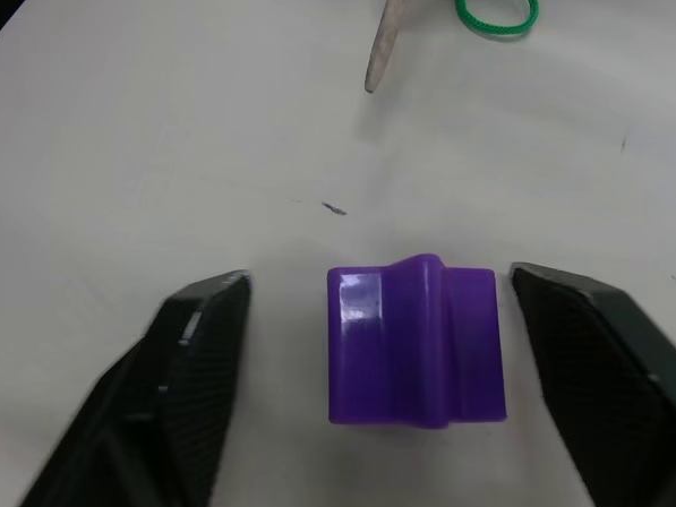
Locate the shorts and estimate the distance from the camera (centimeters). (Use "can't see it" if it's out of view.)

can't see it

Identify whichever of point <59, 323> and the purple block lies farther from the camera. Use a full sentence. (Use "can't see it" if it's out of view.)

Out of point <59, 323> and the purple block, the one further from the camera is point <59, 323>.

